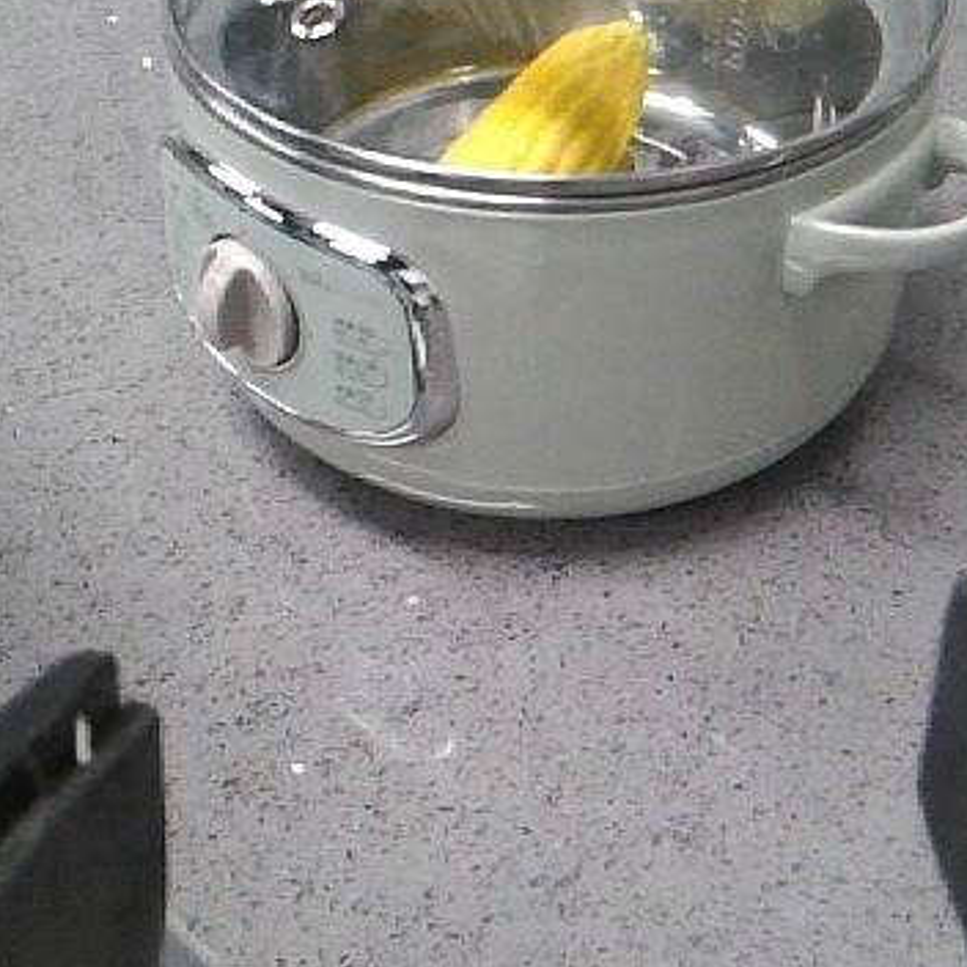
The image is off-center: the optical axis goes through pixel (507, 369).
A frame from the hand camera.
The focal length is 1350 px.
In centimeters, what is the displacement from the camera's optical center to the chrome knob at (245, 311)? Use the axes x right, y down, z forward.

(-7.3, -1.6, 37.9)

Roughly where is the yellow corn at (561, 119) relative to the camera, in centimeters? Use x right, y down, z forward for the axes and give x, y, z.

(1.8, -8.2, 44.5)

